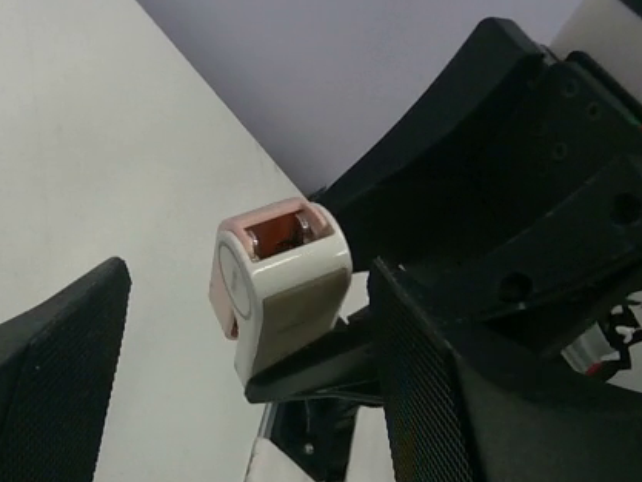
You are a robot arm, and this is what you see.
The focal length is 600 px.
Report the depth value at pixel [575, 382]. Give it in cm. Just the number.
8.0
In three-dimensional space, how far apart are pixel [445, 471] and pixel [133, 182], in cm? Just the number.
49.1
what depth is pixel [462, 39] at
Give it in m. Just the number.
0.691
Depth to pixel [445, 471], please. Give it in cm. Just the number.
8.9
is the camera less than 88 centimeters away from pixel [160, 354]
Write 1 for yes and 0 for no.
1
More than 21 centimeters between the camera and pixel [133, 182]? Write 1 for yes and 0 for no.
1
